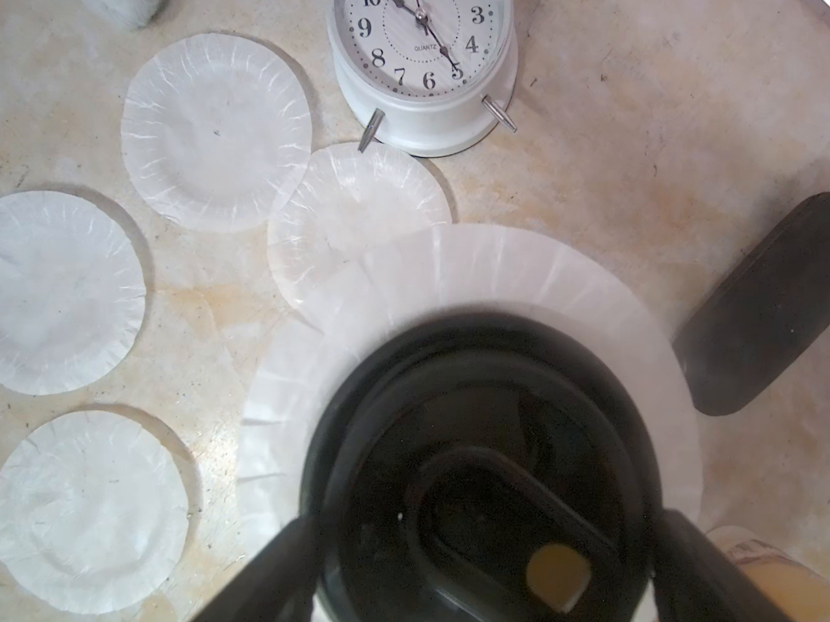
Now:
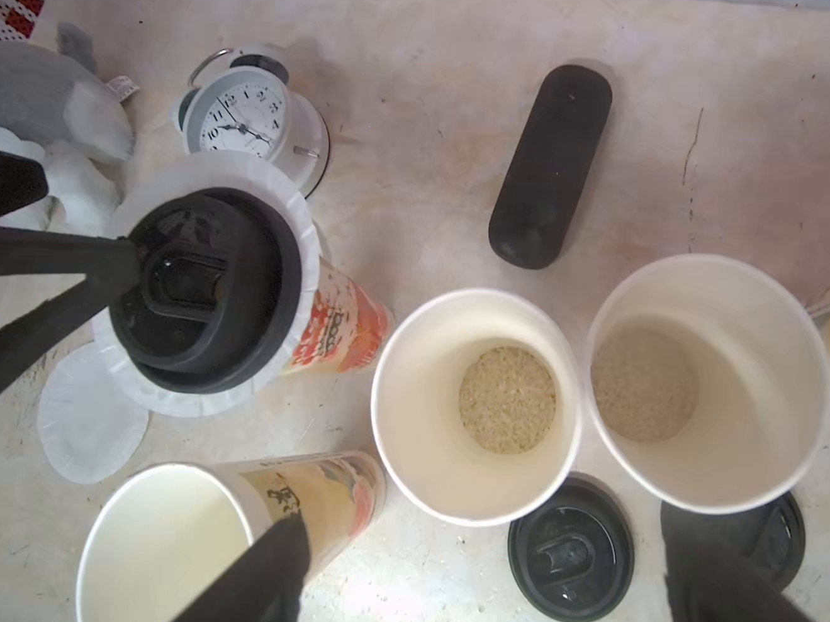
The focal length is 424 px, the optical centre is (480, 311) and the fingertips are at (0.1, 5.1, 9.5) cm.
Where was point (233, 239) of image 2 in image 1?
[600, 493]
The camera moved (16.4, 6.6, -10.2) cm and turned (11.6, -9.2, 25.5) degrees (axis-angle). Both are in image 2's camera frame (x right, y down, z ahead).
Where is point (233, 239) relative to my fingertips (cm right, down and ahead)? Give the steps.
Same point in image 1: (600, 493)
Lens distortion: small
Corrected for the turn = (600, 493) rotated by (-11.6, 9.2, -25.5) degrees = (796, 520)
Parallax in x = 796 - 233 = 563 px
Pixels from centre = 796 - 480 = 316 px
Depth = (focal length · move right - pixels from centre · move ahead) / parallax = (424 · 16.4 - 316 · (-10.2)) / 563 = (6953.6 - (-3223.2)) / 563 = 10176.8 / 563 = 18.1 cm
Right of the camera ≈ -10.6 cm
Down from the camera ≈ -2.9 cm
Offset = (right, down, depth) - fingertips = (-10.6, -2.9, 18.1) - (0.1, 5.1, 9.5) = (-10.7, -8.0, 8.6) cm
Between the fingers? no
